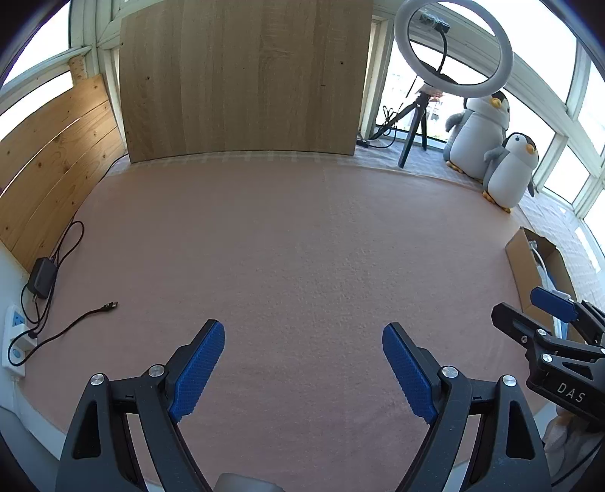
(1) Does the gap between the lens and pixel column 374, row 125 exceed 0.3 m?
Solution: yes
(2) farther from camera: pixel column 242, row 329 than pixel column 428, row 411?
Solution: yes
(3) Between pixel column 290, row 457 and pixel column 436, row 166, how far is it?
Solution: I'd say 0.656 m.
